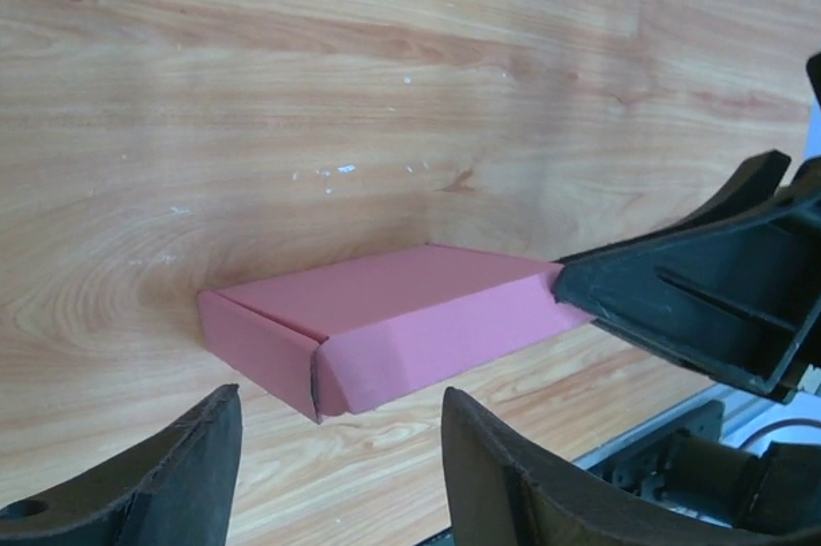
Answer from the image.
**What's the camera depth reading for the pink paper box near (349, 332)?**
17.1cm

